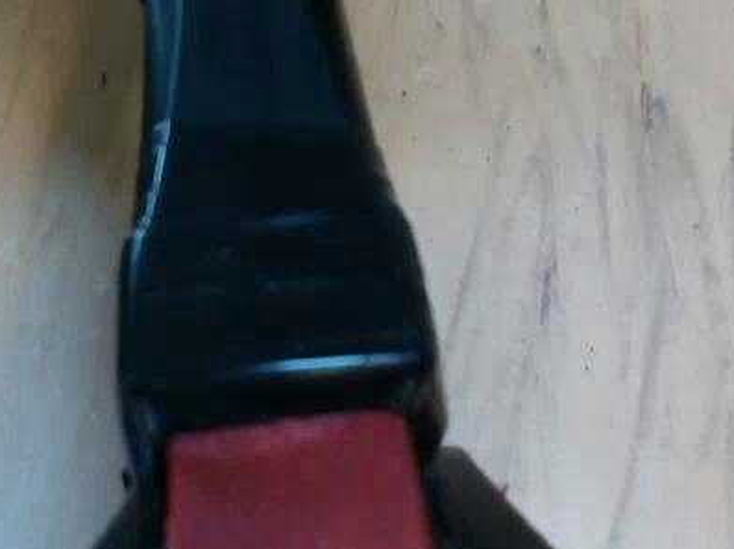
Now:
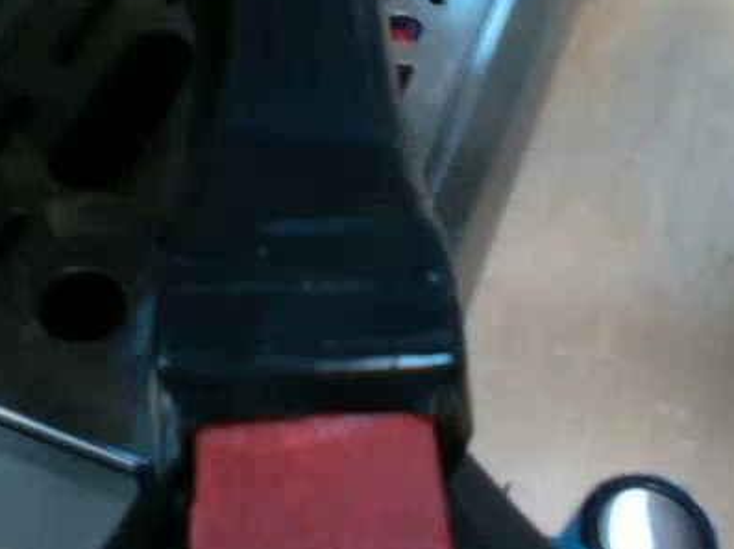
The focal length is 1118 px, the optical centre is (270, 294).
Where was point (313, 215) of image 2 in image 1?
moved
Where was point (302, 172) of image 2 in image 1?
moved
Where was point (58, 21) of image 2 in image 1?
out of view
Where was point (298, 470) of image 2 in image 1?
moved
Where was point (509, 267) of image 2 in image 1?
out of view
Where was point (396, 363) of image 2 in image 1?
moved
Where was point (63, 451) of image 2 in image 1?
out of view
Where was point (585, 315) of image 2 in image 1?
out of view
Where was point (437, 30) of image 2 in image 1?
out of view
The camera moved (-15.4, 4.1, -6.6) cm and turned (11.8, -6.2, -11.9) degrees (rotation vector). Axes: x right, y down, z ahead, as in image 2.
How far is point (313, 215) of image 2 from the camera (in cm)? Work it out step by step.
In image 1: it moved, so can't triangulate
Depth ≈ 9.9 cm
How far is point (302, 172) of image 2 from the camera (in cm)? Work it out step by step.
In image 1: it moved, so can't triangulate
Depth ≈ 10.2 cm
